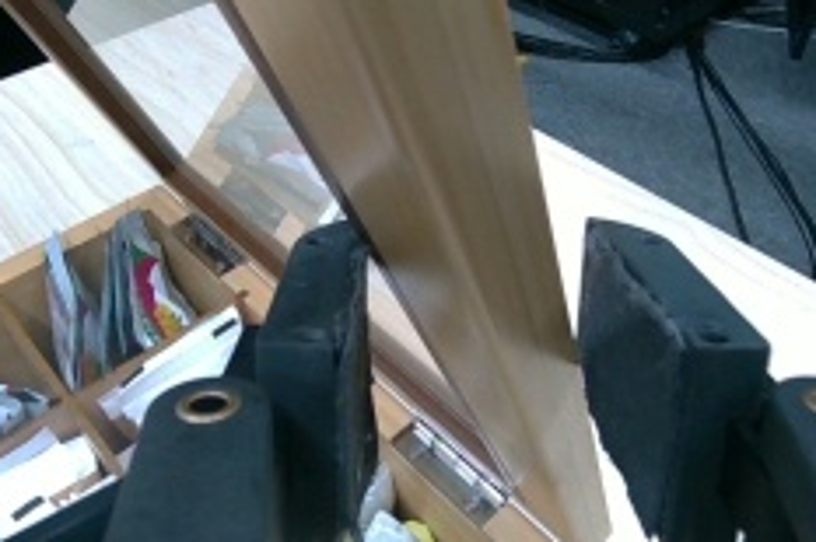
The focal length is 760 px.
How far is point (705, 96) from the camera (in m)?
1.64
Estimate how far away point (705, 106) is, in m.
1.61
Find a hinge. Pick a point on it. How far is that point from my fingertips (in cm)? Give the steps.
Where the fingertips would meet: pixel (468, 274), depth ≈ 11.2 cm
Hinge: pixel (432, 456), depth ≈ 23.7 cm
Ahead = object depth - fingertip depth = 23.7 - 11.2 = 12.5 cm
Right of the fingertips ≈ -0.1 cm
Down from the fingertips ≈ 6.4 cm
Straight-line distance = √(ahead² + right² + down²) = √(12.5² + (-0.1)² + 6.4²) = 14.0 cm
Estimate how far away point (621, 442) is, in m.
0.09
